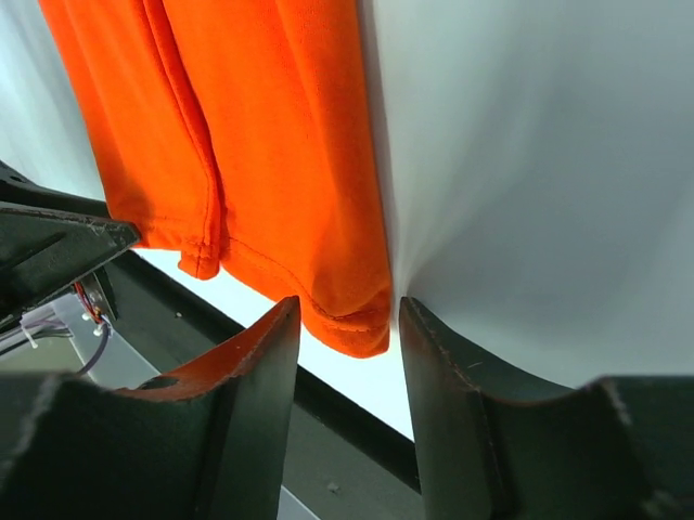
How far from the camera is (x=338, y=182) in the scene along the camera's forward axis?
13.9 cm

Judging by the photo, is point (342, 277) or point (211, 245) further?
point (211, 245)

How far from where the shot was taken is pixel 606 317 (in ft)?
0.394

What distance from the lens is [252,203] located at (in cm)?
18.2

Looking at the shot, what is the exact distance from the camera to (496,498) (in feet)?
0.191

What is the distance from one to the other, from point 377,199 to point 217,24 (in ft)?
0.275

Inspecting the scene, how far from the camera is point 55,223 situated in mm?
222

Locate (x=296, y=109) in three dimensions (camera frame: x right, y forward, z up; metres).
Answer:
(-0.023, 0.144, 0.053)

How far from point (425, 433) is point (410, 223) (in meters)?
0.071

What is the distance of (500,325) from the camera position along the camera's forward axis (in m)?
0.143

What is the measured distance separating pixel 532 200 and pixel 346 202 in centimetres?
5.8

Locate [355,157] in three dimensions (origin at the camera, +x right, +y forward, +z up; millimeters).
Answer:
(-2, 136, 34)

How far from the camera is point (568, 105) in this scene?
0.342 ft

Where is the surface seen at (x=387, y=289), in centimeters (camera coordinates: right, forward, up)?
(1.0, 16.3, -1.0)

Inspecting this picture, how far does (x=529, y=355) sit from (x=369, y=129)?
0.302 ft

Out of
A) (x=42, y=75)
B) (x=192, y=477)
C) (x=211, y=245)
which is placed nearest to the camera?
(x=192, y=477)

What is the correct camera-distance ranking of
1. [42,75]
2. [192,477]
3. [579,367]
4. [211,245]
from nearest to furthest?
[192,477], [579,367], [211,245], [42,75]

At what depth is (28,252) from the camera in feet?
0.731

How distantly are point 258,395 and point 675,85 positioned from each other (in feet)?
0.371

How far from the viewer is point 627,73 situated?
9.4 centimetres

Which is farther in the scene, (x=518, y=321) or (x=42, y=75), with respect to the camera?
(x=42, y=75)

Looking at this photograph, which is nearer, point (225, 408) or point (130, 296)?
point (225, 408)

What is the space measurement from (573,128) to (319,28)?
74mm
